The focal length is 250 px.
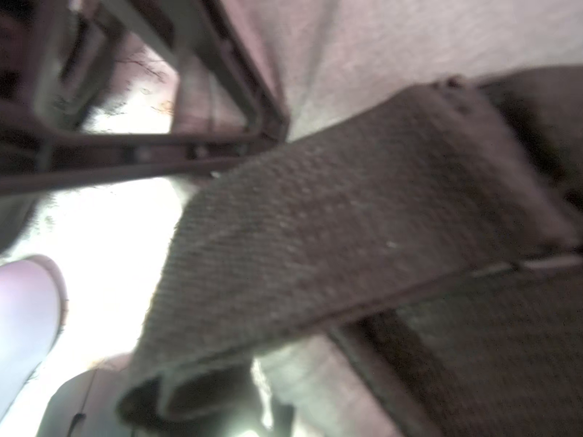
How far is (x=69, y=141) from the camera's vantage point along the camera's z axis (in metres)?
0.045

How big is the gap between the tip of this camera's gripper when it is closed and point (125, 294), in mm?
95

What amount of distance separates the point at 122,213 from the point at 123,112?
6.3cm

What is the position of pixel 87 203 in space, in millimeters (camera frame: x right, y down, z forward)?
(-127, -9, 143)

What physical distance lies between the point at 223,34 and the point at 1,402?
0.683 ft

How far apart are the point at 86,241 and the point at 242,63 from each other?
13.9 cm

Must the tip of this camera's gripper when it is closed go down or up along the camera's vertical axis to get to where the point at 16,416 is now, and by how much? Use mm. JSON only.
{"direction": "down", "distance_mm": 55}

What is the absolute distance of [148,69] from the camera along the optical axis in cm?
15.4

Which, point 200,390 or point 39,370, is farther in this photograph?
point 39,370

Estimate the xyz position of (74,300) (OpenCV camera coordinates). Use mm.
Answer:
(-127, 45, 134)

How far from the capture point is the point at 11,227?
13.9 centimetres

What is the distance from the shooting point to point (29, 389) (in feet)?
0.428

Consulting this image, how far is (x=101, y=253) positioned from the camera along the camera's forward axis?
0.137m

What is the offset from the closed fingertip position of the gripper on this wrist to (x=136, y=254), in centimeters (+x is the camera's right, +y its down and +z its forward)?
(-8.2, -3.1, 3.8)

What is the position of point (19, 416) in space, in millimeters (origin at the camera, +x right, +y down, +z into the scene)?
(-154, 105, 129)

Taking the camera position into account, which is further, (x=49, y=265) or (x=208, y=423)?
(x=49, y=265)

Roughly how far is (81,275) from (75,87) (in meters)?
0.103

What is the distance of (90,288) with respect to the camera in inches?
5.29

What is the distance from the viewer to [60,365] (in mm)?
130

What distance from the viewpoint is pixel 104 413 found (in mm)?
105

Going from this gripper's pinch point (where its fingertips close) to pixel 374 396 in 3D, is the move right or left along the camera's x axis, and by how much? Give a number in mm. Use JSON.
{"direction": "right", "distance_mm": 21}

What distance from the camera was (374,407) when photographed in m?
0.046

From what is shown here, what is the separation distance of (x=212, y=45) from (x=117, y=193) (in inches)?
4.74

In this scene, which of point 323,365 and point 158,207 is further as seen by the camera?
point 158,207

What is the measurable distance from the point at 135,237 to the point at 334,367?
133mm
